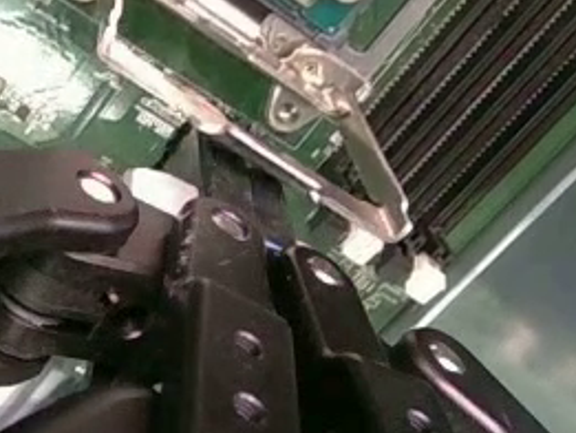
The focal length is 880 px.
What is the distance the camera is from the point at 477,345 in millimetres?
219

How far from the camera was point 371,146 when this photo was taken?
20.3 centimetres

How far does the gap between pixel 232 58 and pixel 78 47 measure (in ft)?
0.114

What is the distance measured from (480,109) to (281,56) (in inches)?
2.00

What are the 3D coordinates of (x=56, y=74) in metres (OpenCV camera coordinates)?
(-0.052, -0.032, 0.193)

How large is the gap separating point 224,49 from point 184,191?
6.5cm

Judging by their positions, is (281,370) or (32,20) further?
(32,20)

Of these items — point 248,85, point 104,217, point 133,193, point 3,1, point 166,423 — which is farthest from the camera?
point 248,85

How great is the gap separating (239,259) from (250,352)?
30 mm

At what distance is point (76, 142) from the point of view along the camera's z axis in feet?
0.665

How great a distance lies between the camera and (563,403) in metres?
0.191

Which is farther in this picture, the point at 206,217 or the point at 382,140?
the point at 382,140

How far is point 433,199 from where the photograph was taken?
0.733 ft

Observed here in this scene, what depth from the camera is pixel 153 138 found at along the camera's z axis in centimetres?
20.5

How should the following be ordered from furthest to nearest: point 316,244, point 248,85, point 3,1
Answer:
1. point 316,244
2. point 248,85
3. point 3,1

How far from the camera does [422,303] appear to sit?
0.722ft

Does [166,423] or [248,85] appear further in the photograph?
[248,85]

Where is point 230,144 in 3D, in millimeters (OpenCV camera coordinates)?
(-11, -13, 158)

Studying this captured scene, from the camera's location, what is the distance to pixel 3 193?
0.330 ft

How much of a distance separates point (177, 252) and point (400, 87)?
0.345 ft

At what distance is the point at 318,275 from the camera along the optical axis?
13.5cm

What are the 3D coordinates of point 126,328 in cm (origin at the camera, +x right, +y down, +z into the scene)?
(-2.1, 1.5, 11.3)

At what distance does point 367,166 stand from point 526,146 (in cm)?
4.3
